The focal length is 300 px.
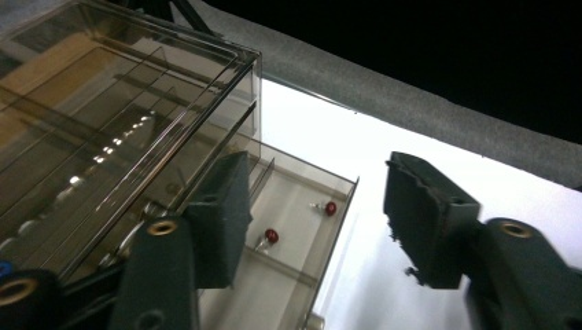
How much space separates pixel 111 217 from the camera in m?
0.11

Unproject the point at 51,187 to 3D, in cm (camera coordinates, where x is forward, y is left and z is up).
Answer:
(19.2, 15.6, -1.5)

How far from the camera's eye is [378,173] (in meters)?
0.26

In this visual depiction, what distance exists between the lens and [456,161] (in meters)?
0.27

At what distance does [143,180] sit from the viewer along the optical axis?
122 millimetres

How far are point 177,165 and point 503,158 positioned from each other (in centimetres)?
127.8

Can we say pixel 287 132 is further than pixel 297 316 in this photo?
Yes

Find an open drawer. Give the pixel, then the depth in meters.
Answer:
[295, 233], 0.220 meters

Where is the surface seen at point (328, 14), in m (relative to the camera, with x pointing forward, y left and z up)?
(1.214, -0.154, 0.616)

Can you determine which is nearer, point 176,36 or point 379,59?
point 176,36

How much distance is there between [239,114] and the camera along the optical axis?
185mm

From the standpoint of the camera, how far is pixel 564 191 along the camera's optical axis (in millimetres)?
265

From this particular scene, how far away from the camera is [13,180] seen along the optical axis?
0.606 feet

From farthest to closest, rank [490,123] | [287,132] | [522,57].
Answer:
[490,123]
[522,57]
[287,132]

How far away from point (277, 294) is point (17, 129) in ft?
0.64

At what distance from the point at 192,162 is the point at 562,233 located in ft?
0.95

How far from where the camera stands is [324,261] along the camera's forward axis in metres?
0.21

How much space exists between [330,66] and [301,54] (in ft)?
0.47
